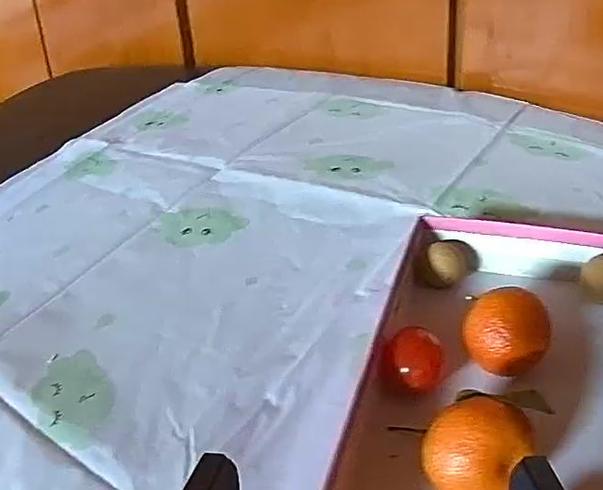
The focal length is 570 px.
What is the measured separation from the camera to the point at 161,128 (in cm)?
54.0

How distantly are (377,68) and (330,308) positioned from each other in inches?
15.79

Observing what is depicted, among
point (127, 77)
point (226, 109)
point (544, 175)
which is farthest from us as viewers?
point (127, 77)

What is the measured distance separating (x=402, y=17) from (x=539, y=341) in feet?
1.463

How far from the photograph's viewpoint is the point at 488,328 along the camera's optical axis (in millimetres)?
223

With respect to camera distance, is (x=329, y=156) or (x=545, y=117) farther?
(x=545, y=117)

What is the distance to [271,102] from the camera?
1.827 feet

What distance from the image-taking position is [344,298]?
0.988 ft

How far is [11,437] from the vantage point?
241 millimetres

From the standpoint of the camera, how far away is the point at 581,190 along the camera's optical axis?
368 millimetres

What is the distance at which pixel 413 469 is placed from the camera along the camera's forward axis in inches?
8.04

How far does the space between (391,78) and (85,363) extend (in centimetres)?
46.4

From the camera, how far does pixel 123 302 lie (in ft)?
1.054

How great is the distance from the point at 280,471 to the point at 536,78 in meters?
0.466

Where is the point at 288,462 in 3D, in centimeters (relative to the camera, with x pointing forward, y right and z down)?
(21.7, -0.6, 8.7)

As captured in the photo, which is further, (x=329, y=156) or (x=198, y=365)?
(x=329, y=156)

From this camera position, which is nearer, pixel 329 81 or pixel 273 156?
pixel 273 156

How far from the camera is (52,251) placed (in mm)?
380

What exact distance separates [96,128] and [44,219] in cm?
18.2

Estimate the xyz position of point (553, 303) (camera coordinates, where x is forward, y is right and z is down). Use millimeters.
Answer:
(274, 130, 28)

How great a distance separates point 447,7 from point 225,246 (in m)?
0.357

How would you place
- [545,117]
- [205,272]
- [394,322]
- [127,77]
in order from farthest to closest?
1. [127,77]
2. [545,117]
3. [205,272]
4. [394,322]

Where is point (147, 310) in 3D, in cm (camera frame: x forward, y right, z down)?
(31.2, -8.7, 3.5)
